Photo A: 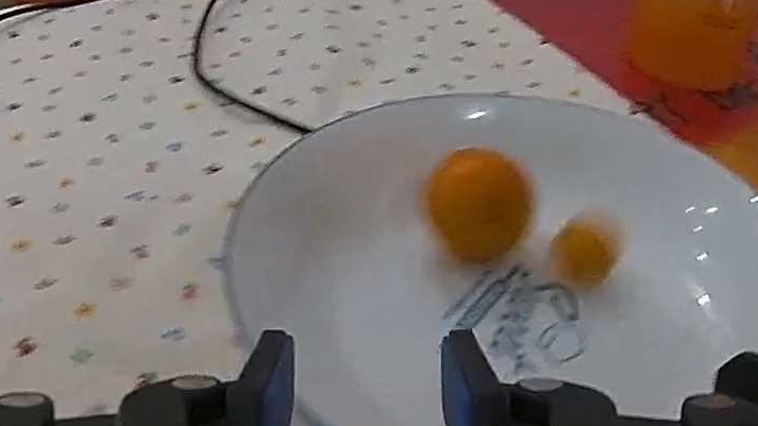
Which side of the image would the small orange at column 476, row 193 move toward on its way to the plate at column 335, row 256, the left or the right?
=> left
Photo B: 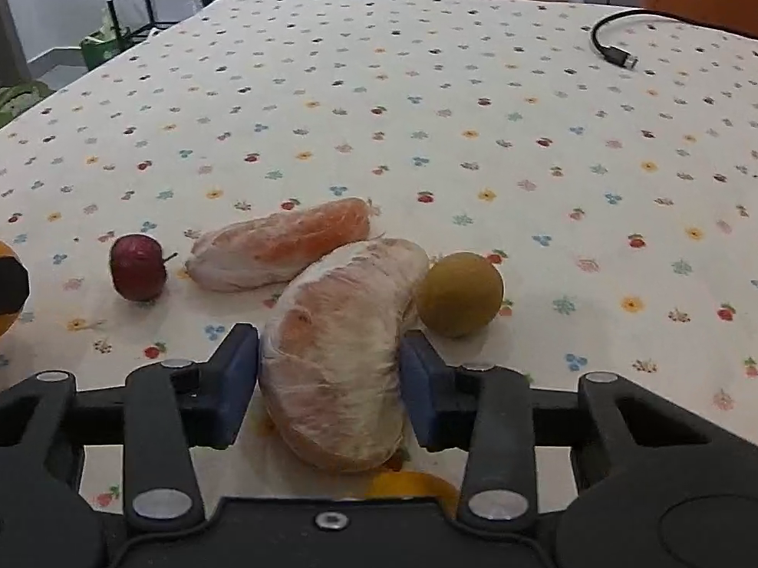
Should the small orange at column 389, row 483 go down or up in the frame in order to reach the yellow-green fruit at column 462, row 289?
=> up
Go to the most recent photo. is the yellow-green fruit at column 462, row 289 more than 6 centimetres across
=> no
